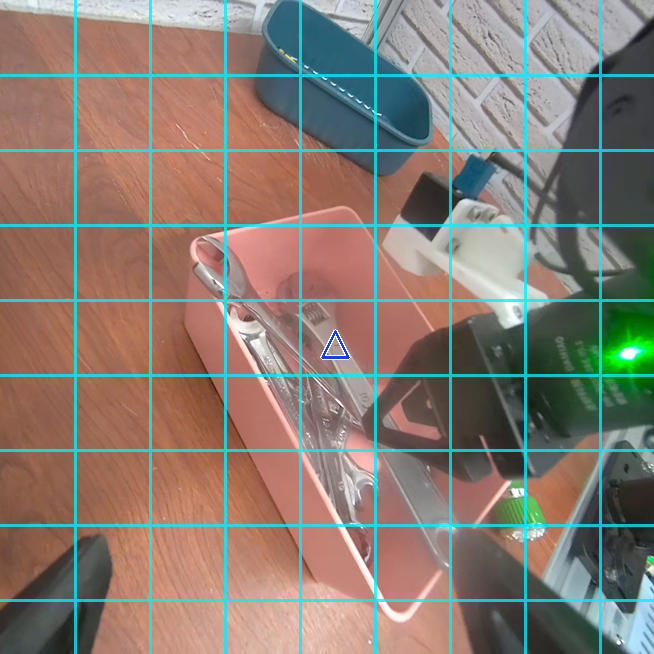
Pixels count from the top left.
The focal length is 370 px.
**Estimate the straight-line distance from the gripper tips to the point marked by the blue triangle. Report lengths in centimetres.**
22.0

